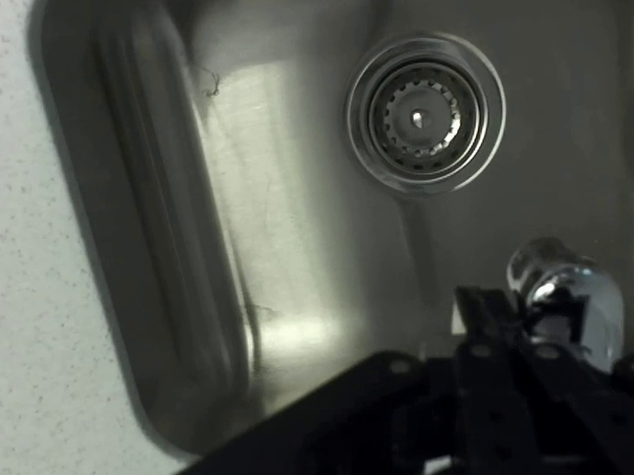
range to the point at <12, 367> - 32.2 centimetres
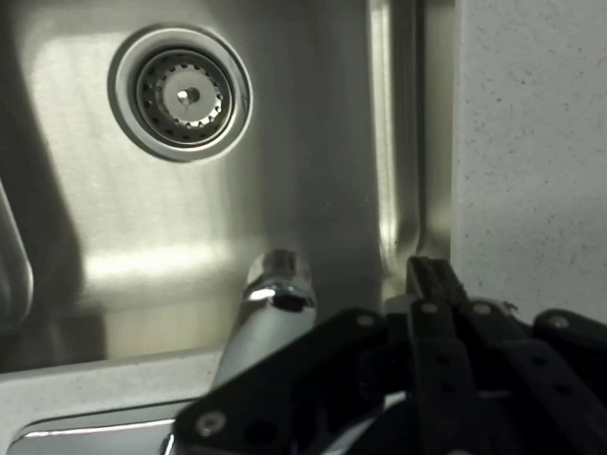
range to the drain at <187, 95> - 43.3 centimetres
